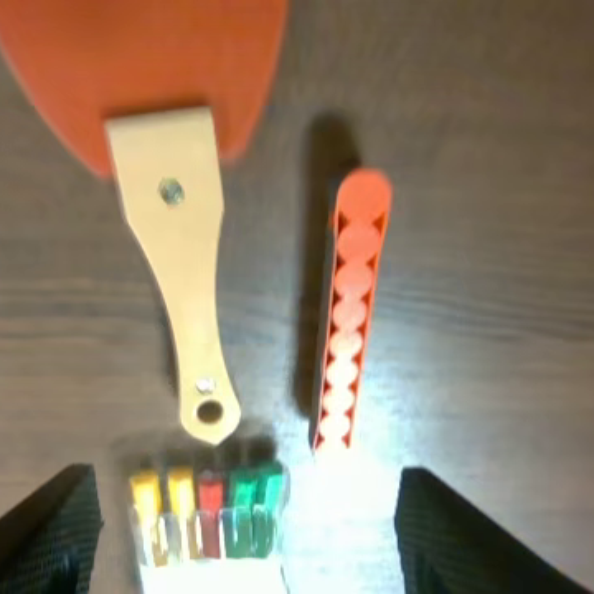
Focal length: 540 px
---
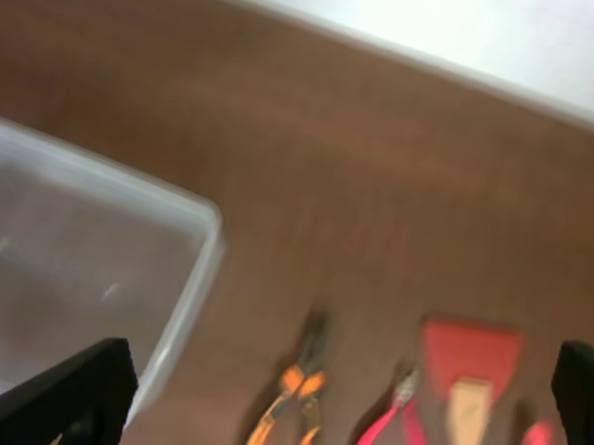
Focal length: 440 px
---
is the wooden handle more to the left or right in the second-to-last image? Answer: Left
